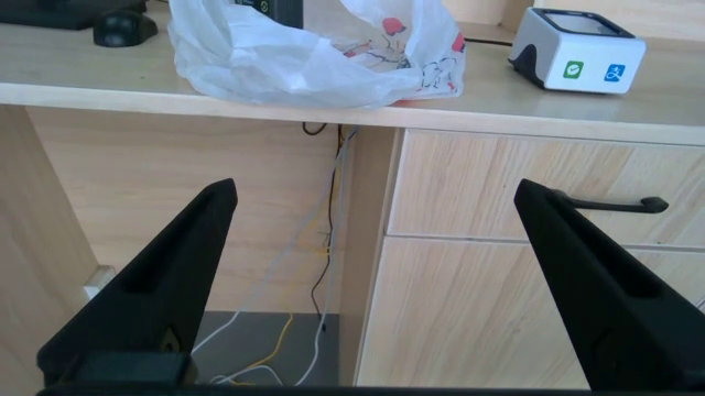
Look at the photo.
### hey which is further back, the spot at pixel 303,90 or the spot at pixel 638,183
spot at pixel 638,183

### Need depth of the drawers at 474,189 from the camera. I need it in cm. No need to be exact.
39

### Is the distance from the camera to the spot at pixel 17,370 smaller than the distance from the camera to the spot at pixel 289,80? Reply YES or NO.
NO

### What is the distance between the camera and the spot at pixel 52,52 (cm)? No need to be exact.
40

